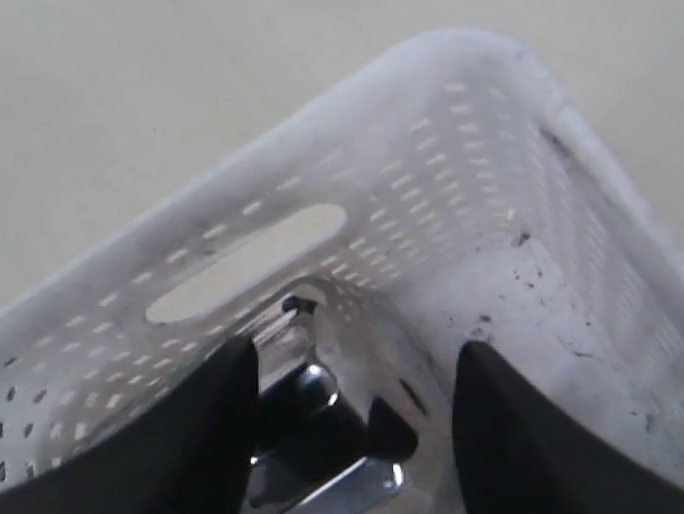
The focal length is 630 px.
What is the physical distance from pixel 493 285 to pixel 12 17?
0.259 metres

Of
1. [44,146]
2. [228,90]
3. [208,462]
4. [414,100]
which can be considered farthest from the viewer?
[44,146]

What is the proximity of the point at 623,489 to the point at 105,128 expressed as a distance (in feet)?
0.774

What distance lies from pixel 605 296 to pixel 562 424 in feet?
0.243

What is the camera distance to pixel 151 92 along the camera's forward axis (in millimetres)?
250

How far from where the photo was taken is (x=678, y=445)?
0.508 feet

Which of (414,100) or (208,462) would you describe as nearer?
(208,462)

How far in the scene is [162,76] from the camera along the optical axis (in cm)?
24.9

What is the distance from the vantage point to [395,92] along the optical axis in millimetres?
109

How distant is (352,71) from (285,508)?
144mm

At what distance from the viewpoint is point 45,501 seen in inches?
2.51

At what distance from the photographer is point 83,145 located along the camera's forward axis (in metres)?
0.257

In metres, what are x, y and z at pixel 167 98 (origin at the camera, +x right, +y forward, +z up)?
(-0.069, 0.246, 0.062)

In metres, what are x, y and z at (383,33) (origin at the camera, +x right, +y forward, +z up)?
(0.014, 0.214, 0.077)

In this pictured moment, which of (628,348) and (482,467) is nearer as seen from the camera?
(482,467)

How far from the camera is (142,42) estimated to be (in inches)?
10.15

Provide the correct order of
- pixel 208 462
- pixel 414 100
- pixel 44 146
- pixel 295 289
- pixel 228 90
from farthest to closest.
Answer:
pixel 44 146
pixel 228 90
pixel 295 289
pixel 414 100
pixel 208 462

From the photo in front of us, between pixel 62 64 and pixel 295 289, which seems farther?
pixel 62 64

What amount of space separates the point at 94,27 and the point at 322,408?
0.721ft

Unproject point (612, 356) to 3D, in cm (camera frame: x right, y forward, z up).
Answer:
(6.9, 16.4, -2.5)

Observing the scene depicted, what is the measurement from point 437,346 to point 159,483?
12.3 centimetres

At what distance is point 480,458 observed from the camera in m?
0.102

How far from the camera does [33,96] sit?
0.276 metres
